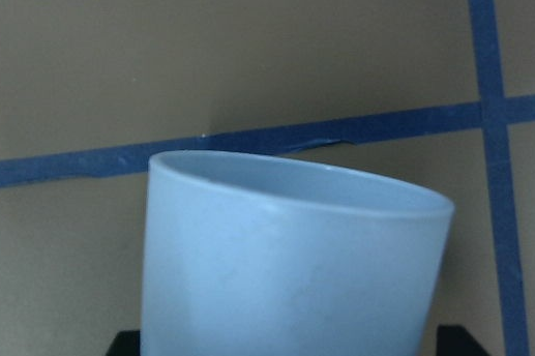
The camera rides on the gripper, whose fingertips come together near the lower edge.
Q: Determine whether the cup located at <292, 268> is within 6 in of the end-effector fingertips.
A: yes
